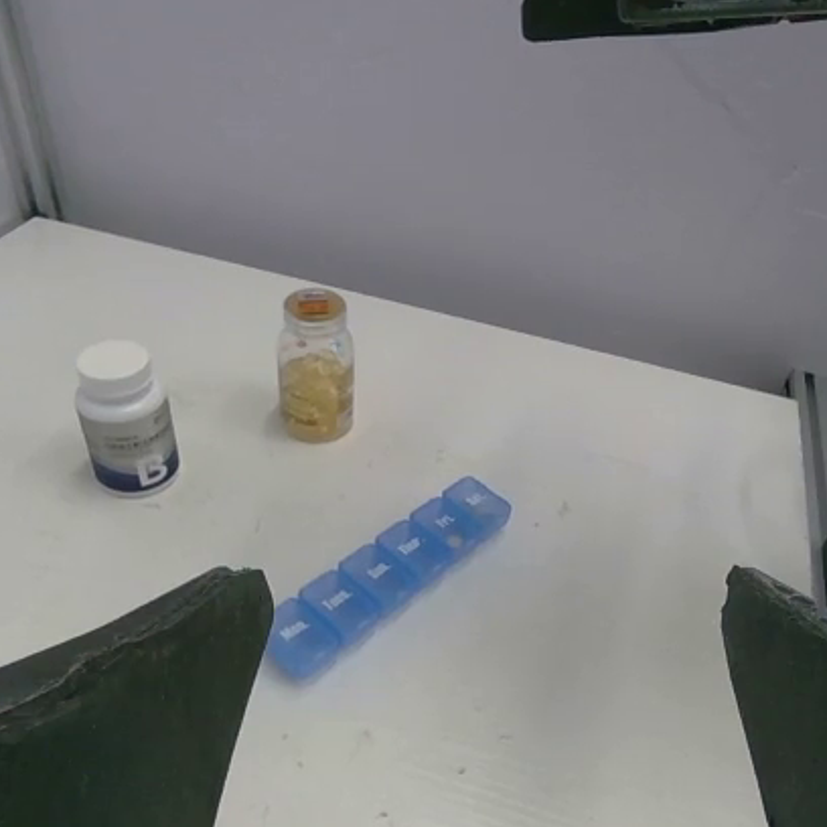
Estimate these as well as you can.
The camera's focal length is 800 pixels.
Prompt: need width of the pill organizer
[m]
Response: 0.041m

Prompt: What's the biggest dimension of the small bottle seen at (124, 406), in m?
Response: 0.093m

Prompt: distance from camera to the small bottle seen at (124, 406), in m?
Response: 0.448m

